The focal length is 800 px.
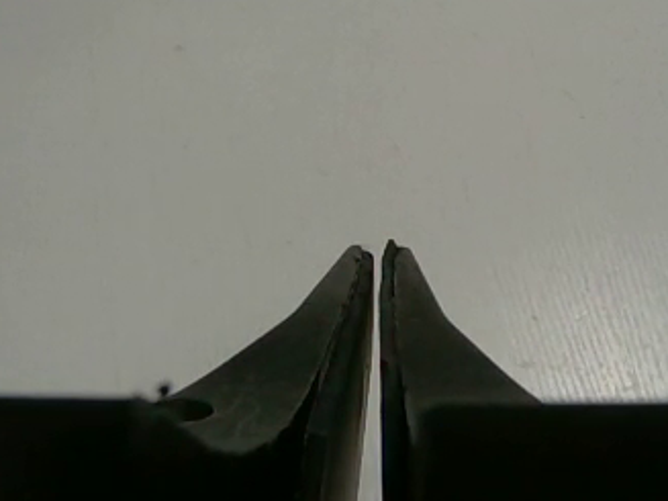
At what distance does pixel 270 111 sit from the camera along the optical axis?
14.87 inches

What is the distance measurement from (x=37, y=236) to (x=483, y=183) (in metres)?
0.202

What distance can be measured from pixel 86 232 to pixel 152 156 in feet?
0.147

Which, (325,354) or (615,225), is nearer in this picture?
(325,354)

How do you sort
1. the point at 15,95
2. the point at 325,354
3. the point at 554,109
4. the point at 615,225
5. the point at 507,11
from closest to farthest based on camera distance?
the point at 325,354, the point at 615,225, the point at 554,109, the point at 507,11, the point at 15,95

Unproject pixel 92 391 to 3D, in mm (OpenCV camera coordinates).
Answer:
(-98, 57, 344)

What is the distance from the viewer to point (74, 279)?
36.4 centimetres

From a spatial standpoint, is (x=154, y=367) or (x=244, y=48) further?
(x=244, y=48)

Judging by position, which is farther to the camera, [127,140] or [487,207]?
[127,140]

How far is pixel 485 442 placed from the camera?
33 mm

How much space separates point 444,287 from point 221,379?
0.250 metres

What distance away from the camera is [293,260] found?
0.349 meters

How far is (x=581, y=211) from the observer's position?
33.3 cm

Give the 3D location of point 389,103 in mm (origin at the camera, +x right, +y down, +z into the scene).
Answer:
(26, -68, 368)

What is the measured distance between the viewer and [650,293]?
1.036ft

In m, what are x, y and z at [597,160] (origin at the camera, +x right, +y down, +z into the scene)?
(0.115, -0.039, 0.340)

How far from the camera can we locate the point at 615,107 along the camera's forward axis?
0.347 meters

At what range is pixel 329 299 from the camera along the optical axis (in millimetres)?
117

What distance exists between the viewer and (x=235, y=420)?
75 mm

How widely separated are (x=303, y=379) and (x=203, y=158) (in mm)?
299

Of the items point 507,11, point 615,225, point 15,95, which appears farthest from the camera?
point 15,95

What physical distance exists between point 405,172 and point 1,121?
20.2cm

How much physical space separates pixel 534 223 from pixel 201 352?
0.149 metres
